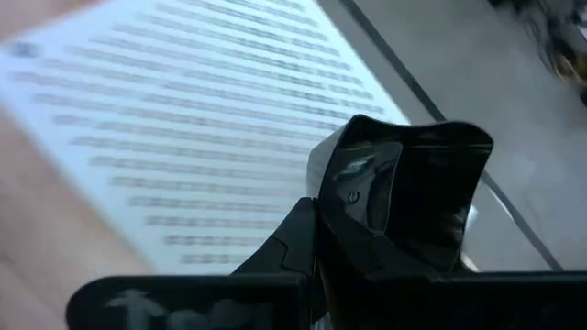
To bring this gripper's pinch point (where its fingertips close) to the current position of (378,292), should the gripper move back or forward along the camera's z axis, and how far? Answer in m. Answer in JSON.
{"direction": "back", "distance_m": 0.058}

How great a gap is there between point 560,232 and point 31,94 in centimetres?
252.8

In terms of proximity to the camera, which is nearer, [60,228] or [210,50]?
[210,50]

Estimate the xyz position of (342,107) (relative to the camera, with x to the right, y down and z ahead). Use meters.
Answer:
(0.042, -0.046, 0.250)

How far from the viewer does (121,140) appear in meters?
0.186

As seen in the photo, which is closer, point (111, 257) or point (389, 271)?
point (389, 271)

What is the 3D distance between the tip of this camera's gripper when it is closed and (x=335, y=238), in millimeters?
34

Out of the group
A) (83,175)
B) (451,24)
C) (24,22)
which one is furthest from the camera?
(451,24)

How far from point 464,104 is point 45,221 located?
2.002 metres

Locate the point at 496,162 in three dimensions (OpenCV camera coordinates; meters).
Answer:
(1.222, -0.001, 1.776)

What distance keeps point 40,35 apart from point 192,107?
97 millimetres

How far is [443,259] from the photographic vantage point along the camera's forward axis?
0.458 feet

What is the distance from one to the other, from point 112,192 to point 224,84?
0.102m

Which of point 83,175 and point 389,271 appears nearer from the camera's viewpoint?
point 389,271

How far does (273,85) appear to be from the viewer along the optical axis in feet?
0.758

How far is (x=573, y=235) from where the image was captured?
6.195 ft

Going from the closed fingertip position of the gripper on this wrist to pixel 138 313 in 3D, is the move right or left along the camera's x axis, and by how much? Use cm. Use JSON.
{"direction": "left", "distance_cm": 2.9}

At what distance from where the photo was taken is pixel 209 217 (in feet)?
0.646

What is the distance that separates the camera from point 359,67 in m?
0.263

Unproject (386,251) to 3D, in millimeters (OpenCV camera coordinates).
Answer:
(21, 20, 67)

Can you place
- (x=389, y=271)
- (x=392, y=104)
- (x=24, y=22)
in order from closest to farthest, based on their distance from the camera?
1. (x=389, y=271)
2. (x=392, y=104)
3. (x=24, y=22)

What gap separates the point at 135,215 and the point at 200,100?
87mm

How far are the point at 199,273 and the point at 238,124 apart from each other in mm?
104

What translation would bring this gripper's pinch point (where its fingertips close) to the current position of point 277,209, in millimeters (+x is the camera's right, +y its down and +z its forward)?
(-21, 15, 105)

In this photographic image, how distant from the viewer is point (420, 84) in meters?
1.684

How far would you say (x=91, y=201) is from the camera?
0.175 m

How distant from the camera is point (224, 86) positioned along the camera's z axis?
0.712 feet
